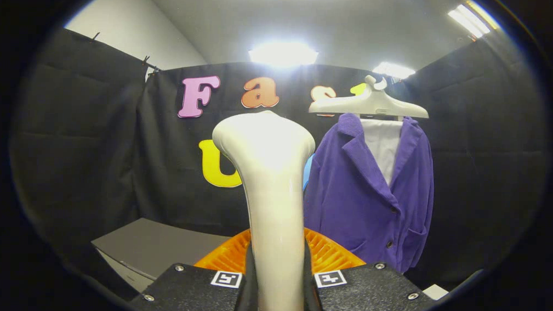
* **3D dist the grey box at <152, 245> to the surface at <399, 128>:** 80 centimeters
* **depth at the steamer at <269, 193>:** 11 centimeters
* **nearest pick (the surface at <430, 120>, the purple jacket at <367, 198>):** the purple jacket at <367, 198>
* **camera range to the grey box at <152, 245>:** 37 centimeters
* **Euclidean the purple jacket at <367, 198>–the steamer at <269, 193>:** 36 centimeters
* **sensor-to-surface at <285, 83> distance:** 104 centimeters
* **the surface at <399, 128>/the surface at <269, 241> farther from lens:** the surface at <399, 128>
